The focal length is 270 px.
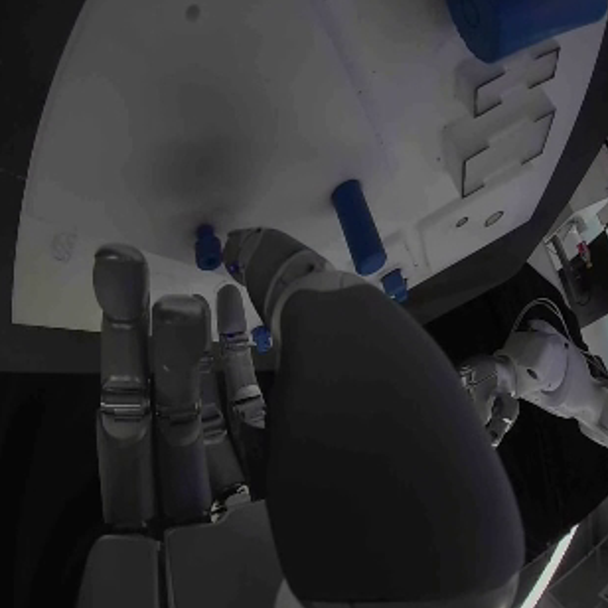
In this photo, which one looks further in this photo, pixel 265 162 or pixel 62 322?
pixel 62 322

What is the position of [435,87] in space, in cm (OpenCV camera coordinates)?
(6.1, -8.2, 10.2)

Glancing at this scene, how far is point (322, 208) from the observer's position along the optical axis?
13.7cm

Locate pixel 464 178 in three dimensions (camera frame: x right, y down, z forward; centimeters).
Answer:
(9.4, -6.1, 13.5)

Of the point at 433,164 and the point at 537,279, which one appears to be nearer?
the point at 433,164

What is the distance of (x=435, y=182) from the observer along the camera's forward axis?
0.546ft

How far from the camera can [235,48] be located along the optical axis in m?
0.063

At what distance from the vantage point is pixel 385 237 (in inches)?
8.18

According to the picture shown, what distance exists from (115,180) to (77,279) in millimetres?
78

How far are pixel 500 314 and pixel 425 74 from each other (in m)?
1.546

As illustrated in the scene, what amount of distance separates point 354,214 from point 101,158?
0.105 metres

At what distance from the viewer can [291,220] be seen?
137mm

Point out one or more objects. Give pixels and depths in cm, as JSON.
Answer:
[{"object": "short blue cylinder", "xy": [360, 224], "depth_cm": 12.1}]

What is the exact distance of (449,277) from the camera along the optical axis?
0.386 meters

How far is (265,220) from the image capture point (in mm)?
129

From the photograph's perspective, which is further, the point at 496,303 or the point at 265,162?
the point at 496,303

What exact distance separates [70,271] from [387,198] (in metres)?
0.184

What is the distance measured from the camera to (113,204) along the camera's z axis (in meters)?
0.084
